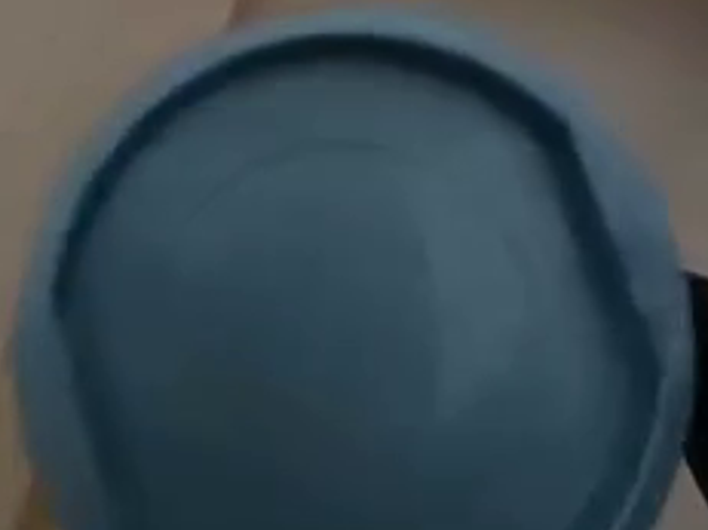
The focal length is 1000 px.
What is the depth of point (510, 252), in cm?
10.0
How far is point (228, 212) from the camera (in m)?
0.103
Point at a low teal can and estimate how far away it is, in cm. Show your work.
Location: (354, 317)
Endpoints: (13, 350), (691, 350)
Size in the image = 691 - 13 = 678 px
Actual size ≈ 6.6 cm
Distance = focal length · actual size / size in the image = 1000 · 6.6 / 678 = 9.7 cm
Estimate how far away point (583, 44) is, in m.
0.159
